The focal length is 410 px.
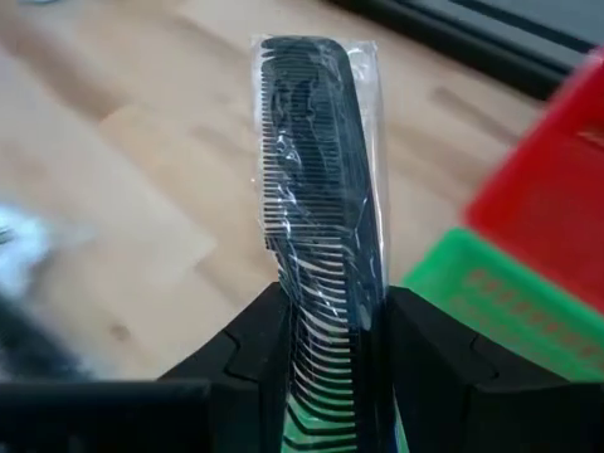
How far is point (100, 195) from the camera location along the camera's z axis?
270 mm

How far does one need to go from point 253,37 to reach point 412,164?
0.592ft

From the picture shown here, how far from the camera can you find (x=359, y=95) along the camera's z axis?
0.378 feet

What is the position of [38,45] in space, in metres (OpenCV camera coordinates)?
(-0.233, -0.160, 0.358)

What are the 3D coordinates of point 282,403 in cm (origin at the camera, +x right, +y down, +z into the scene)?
(-0.4, 3.5, 8.0)

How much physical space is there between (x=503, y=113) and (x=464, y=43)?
0.064 meters

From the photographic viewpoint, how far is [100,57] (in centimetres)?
34.5

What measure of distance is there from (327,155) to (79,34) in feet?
1.188

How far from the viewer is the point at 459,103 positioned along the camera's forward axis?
29.1 cm

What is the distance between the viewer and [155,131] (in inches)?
11.65

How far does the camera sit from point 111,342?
0.219 meters

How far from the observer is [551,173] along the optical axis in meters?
0.254

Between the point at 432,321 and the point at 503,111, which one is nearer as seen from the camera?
the point at 432,321

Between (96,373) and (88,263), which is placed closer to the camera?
(96,373)

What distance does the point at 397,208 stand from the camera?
0.822 feet

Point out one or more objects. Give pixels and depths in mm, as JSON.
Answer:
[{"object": "wrapped black comb", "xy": [317, 164], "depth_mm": 106}, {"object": "green bin", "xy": [526, 330], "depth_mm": 177}]

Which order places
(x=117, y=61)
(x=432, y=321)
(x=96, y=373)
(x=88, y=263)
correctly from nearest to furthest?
(x=432, y=321)
(x=96, y=373)
(x=88, y=263)
(x=117, y=61)

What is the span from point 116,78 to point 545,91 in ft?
1.058
